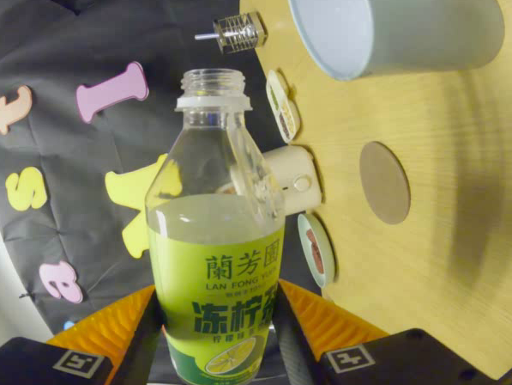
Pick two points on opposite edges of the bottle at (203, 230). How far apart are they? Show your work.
True size ≈ 5.1 cm
Edges: (150, 236), (283, 222)
Size in pixels = √((283 − 150)² + (236 − 222)²) = 134 px
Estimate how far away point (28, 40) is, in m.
0.851
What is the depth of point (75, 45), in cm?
86.2
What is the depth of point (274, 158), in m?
0.487
